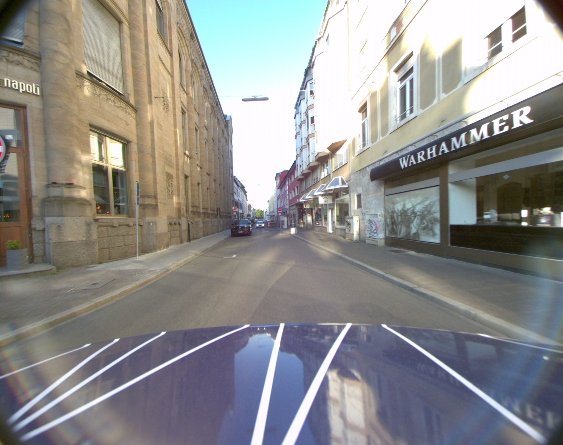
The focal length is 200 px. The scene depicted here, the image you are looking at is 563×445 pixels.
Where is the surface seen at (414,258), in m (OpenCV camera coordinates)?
(4.84, 1.23, 7.26)

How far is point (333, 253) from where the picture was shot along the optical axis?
9.01m

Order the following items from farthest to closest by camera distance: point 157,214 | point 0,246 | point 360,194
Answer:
1. point 360,194
2. point 157,214
3. point 0,246

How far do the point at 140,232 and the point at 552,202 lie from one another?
56.4 feet

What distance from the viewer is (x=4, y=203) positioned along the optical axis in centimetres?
741

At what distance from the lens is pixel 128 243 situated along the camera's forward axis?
29.2 ft

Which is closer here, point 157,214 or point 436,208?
point 436,208

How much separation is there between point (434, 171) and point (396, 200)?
6.00 ft

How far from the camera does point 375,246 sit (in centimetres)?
953

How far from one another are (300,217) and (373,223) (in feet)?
75.5

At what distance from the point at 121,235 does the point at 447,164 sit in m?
12.5

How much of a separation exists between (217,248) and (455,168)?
12.0 m

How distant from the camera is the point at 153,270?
690 cm

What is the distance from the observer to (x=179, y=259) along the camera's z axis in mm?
8810

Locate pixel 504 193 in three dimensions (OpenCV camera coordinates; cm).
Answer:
(1081, -152, 962)

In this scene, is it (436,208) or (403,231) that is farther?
(403,231)

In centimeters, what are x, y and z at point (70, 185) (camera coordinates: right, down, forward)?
(-727, -133, 678)

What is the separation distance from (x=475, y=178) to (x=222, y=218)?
1144 inches

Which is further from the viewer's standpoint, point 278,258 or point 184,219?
point 184,219

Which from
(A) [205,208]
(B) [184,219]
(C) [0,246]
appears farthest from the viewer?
(A) [205,208]

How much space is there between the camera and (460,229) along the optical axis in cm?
611

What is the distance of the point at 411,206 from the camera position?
7.57m

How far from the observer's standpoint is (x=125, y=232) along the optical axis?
876cm
